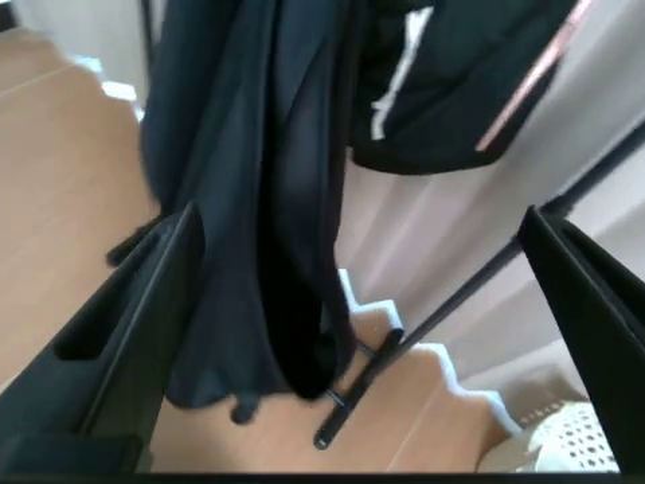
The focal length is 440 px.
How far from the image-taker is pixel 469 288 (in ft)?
2.252

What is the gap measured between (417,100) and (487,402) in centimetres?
102.0

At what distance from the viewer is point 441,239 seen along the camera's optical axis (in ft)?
3.420

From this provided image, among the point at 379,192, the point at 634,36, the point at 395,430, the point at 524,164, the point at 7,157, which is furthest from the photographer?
the point at 7,157

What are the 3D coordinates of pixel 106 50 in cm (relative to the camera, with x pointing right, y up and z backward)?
(-70.8, 63.1, -145.3)

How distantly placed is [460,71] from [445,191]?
1.156ft

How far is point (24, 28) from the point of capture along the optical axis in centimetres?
165.8

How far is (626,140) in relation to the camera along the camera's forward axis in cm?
42.3

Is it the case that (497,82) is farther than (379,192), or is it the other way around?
(379,192)

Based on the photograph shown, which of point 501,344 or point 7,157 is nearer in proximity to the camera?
point 501,344

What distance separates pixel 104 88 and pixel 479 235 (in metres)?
1.419

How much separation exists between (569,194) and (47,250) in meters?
1.276

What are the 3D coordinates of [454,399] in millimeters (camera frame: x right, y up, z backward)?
(386, -458, -1261)

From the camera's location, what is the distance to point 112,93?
5.215ft

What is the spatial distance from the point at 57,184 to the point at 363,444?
45.97 inches

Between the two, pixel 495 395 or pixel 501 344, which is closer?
pixel 501 344

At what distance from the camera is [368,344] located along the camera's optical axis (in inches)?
50.49

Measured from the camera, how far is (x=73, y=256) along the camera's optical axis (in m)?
1.236

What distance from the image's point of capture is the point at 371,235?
3.731 feet

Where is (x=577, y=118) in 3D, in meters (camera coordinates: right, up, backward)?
(0.394, 0.190, -0.665)

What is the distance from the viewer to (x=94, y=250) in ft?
4.127

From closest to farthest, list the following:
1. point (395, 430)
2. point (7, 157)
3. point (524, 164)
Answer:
point (524, 164) < point (395, 430) < point (7, 157)

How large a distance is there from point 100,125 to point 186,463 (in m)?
1.117
